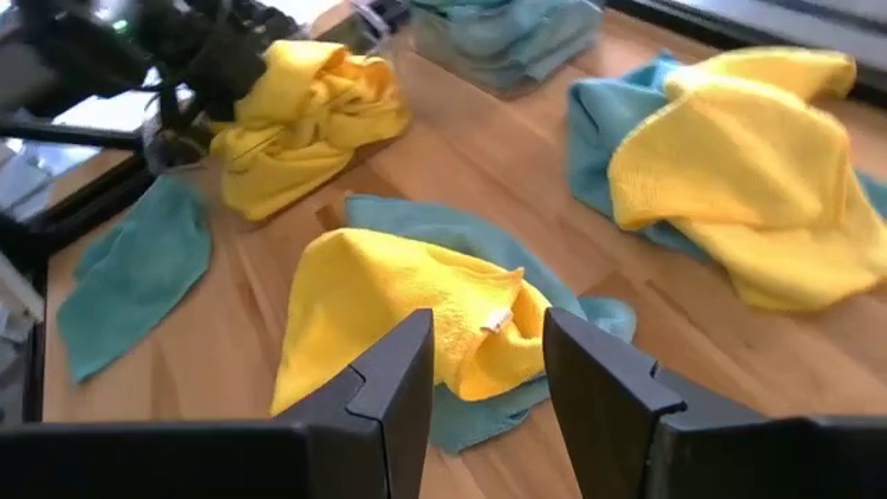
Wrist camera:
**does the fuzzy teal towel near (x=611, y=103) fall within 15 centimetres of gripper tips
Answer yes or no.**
No.

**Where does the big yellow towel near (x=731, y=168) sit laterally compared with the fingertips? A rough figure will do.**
Right 17 centimetres.

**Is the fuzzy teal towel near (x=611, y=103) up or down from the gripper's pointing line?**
Up.

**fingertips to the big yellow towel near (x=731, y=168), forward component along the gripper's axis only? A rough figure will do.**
20 centimetres.

